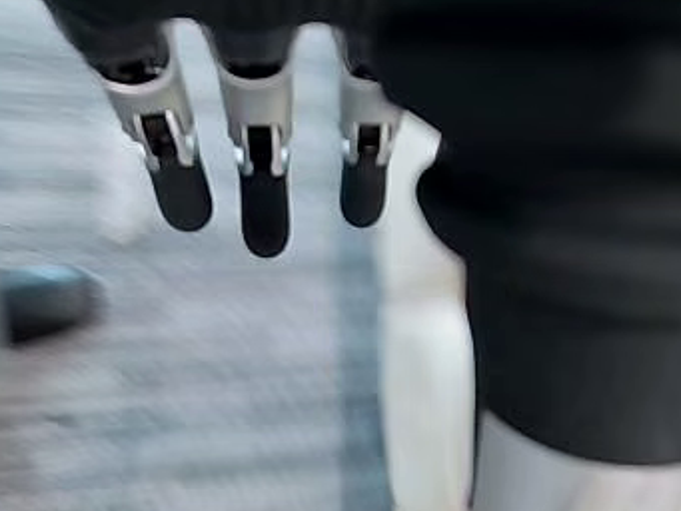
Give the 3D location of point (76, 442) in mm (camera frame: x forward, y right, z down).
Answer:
(552, -250, 176)

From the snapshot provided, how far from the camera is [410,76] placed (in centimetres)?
6.4

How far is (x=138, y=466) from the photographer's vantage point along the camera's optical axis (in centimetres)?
56.5

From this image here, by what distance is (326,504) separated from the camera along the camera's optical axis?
61.1cm

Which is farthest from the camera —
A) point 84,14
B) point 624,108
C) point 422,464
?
point 422,464

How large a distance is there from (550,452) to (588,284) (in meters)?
0.02

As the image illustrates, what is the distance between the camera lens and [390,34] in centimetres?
6.5

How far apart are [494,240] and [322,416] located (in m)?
0.59

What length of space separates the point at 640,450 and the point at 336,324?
1.955 ft

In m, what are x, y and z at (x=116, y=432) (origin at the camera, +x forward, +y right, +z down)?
(0.565, -0.216, 0.170)

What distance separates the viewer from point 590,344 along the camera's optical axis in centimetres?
6.1

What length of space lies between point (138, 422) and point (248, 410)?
10.9 centimetres

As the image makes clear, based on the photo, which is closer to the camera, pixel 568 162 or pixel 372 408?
pixel 568 162

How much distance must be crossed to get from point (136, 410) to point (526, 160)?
583 mm

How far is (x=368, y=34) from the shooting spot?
0.07 meters

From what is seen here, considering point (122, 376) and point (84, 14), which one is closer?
point (84, 14)

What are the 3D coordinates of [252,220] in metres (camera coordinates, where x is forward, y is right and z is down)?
(0.199, -0.028, -0.011)

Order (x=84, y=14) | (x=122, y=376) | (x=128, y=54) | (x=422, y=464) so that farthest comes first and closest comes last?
(x=122, y=376)
(x=422, y=464)
(x=128, y=54)
(x=84, y=14)

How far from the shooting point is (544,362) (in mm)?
63

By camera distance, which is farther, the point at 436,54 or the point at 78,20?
the point at 78,20

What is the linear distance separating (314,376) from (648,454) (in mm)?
587

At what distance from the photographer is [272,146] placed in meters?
0.18

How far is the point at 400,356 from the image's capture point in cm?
49.6
